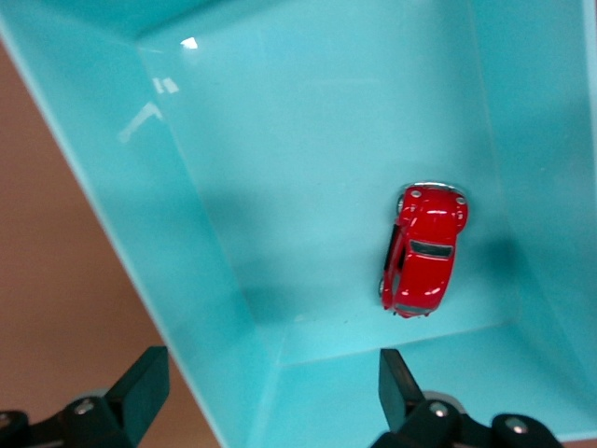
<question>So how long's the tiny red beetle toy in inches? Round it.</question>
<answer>4 inches</answer>
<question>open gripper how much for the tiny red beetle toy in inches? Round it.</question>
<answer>2 inches</answer>
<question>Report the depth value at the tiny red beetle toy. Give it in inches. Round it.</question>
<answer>10 inches</answer>
